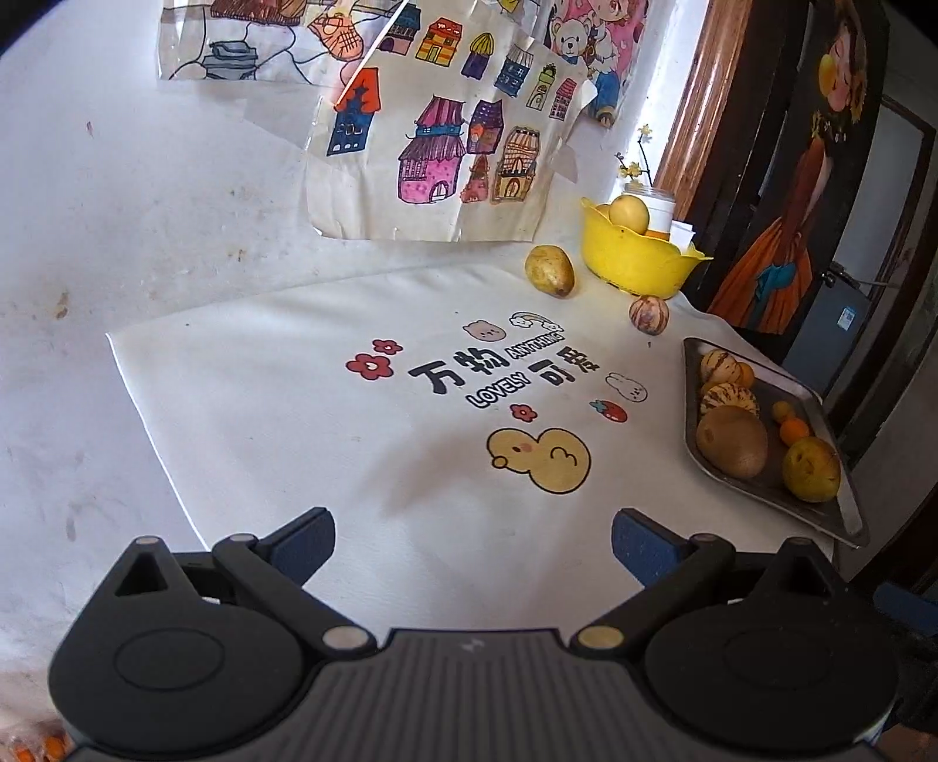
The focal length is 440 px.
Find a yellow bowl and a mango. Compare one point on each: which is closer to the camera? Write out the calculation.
Yellow bowl: at (636, 264), depth ≈ 54.1 cm
Mango: at (550, 271), depth ≈ 46.7 cm
Compare the depths: 46.7 < 54.1
Answer: mango
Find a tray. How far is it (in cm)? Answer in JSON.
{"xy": [821, 516], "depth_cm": 26.1}
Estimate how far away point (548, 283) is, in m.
0.472
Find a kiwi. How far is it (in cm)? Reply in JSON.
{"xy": [731, 441], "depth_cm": 26.5}
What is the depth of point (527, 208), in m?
0.527
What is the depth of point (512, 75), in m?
0.364
